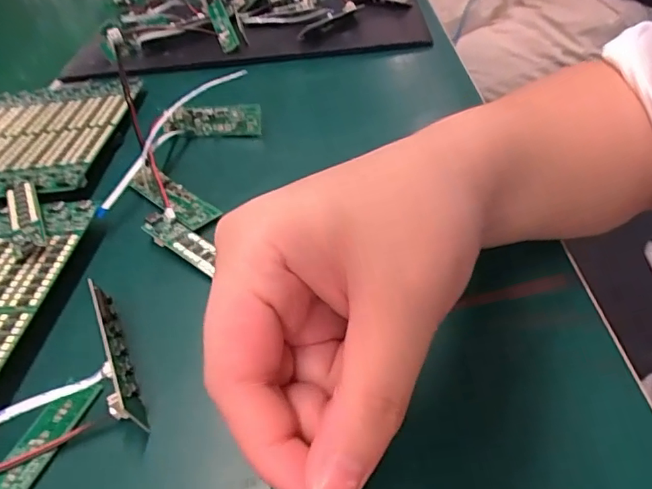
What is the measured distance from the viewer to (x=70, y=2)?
126.8 centimetres

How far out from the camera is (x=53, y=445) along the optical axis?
0.211 meters

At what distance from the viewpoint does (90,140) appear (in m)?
0.384

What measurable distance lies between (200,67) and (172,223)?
24.8cm

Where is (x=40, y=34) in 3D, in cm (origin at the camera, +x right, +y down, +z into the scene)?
(-68.9, -50.6, 125.2)

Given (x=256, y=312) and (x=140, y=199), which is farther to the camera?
(x=140, y=199)

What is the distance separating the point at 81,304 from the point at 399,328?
20.6cm

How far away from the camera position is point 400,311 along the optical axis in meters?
0.132

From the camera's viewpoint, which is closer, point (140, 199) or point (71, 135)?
point (140, 199)

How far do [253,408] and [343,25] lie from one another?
47.9cm

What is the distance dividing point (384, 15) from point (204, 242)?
1.231 ft

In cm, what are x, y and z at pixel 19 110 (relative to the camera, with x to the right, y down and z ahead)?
(-26.3, -11.5, 44.6)

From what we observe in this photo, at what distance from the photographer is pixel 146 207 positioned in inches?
13.27

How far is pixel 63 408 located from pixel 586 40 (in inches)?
35.05

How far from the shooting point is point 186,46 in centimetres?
51.8

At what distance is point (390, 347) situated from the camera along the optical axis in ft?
0.426

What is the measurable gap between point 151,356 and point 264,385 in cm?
13.6

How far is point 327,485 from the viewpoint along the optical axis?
12.3cm

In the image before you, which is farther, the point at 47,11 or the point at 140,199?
the point at 47,11

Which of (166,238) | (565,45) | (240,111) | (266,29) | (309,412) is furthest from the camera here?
(565,45)

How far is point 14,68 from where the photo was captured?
125.7cm

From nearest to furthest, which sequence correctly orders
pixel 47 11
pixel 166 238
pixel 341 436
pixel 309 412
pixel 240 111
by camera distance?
pixel 341 436
pixel 309 412
pixel 166 238
pixel 240 111
pixel 47 11

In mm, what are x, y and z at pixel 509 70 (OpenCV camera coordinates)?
(304, -289, 861)
